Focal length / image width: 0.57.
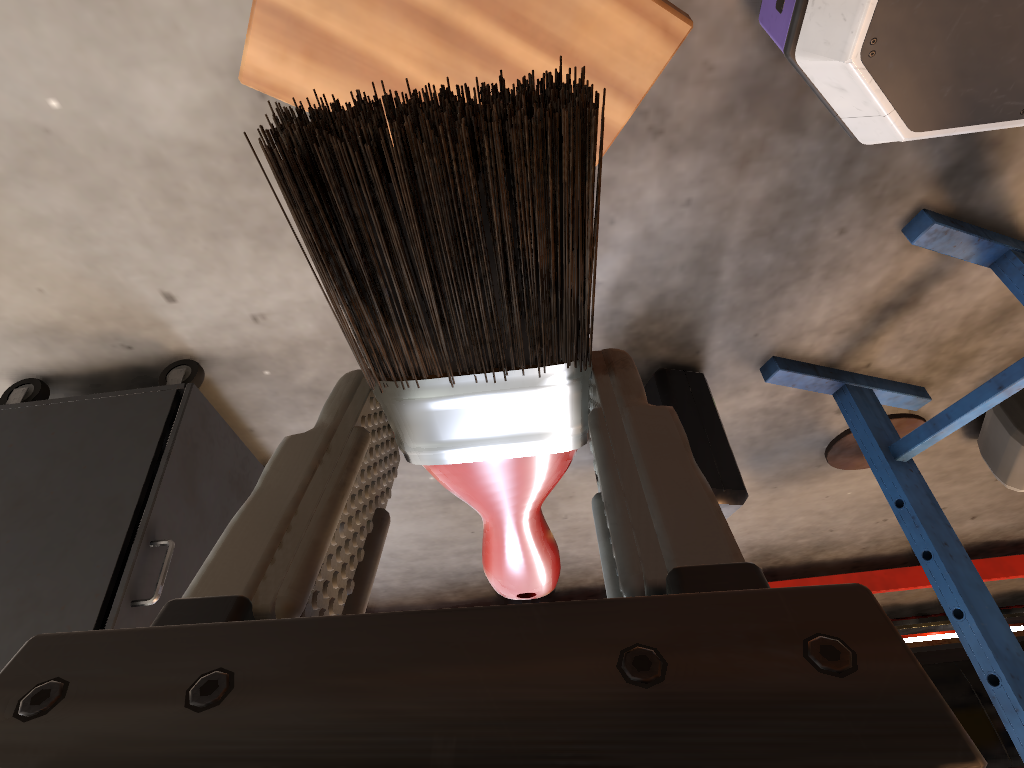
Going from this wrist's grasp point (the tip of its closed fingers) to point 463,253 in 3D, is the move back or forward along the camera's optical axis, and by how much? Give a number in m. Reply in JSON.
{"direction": "back", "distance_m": 0.046}

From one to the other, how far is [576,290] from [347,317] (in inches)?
1.78

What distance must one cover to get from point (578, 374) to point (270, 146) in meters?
0.076

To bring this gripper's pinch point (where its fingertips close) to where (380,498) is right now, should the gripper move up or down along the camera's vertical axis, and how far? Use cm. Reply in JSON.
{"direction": "down", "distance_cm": 2.0}

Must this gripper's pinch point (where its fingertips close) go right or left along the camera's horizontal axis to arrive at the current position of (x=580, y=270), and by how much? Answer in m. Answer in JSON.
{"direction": "right", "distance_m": 0.019}

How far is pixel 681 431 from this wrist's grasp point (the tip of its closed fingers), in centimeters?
5.7

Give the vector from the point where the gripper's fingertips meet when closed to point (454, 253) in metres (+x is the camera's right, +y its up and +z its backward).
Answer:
(-0.004, 0.029, 0.048)

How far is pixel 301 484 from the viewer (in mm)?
106

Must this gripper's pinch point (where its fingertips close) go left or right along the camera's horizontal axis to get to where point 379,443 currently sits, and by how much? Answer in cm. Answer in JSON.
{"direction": "left", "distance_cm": 2.6}

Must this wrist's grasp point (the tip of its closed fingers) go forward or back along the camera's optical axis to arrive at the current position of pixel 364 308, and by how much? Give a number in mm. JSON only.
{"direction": "back", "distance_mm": 40}

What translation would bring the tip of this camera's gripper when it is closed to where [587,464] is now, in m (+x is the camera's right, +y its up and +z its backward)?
(0.256, -0.260, -1.807)

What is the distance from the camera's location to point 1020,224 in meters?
1.293

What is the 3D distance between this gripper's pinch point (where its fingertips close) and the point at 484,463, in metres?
0.018

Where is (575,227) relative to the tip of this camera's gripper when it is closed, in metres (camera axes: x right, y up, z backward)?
(0.017, 0.033, 0.051)

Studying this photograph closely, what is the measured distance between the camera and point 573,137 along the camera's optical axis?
0.305 feet

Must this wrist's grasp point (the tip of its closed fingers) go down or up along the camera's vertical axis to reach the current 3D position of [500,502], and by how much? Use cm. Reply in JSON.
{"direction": "down", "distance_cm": 3.1}

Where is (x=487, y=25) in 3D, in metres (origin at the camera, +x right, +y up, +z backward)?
(-0.018, 0.269, -0.445)

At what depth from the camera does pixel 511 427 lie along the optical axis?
14.7cm

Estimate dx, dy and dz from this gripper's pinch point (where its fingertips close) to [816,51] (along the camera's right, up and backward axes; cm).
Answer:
(39.8, 43.4, -61.0)

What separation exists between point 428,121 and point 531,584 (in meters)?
0.195
